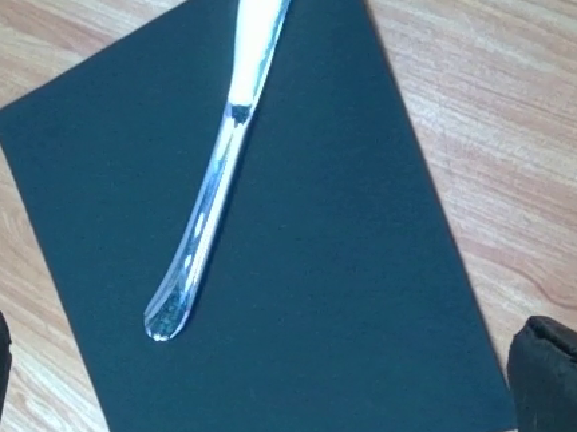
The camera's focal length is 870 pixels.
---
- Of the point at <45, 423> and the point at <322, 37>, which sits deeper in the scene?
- The point at <45, 423>
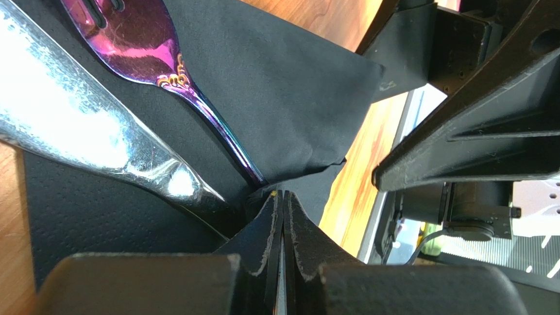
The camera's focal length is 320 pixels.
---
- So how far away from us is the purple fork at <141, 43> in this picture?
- 0.085m
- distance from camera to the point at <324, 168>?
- 0.204m
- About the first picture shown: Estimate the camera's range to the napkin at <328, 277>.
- 0.347m
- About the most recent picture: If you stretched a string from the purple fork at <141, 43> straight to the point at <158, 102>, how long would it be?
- 0.017m
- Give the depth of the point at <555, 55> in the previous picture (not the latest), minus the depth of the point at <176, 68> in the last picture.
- 0.195m
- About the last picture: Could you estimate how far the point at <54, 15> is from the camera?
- 0.069m
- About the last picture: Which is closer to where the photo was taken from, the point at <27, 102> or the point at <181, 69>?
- The point at <27, 102>
